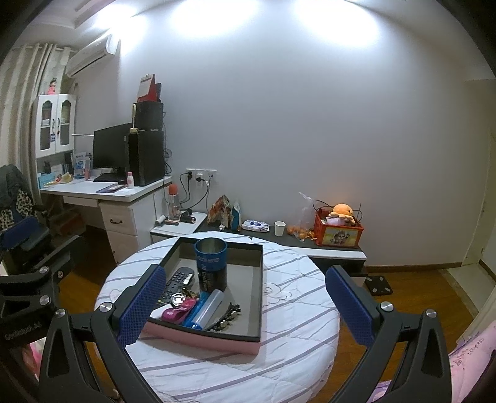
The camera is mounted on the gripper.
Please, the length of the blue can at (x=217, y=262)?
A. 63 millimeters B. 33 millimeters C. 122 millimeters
C.
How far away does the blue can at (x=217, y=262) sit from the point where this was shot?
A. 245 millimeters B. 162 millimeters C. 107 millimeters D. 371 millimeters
D.
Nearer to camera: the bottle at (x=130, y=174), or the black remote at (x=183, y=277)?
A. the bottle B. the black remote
B.
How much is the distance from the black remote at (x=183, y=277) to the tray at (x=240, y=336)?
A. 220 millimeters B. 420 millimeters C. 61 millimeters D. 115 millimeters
A.
